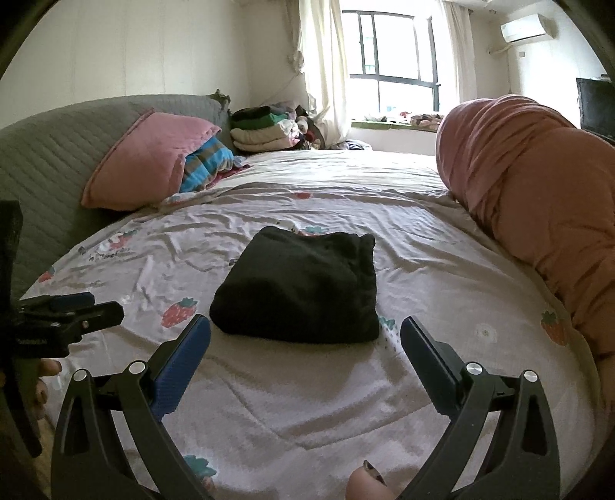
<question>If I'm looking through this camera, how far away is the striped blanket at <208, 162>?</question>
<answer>Its depth is about 880 mm.</answer>
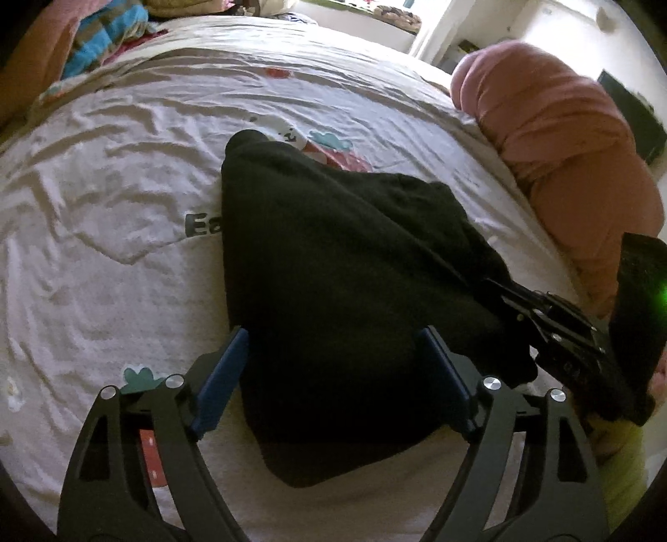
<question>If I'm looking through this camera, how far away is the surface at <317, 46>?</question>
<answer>Its depth is about 629 mm.</answer>
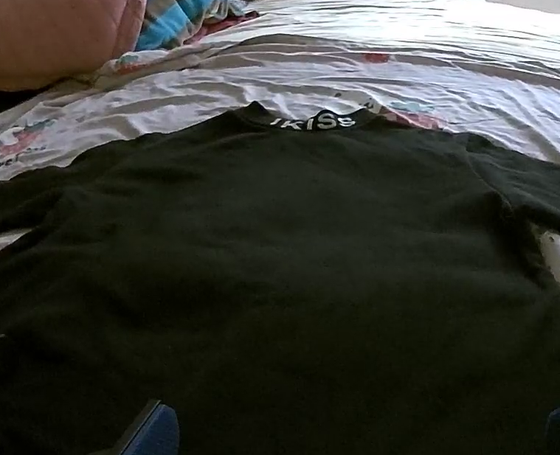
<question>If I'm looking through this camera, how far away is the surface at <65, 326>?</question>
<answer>Its depth is about 257 mm.</answer>
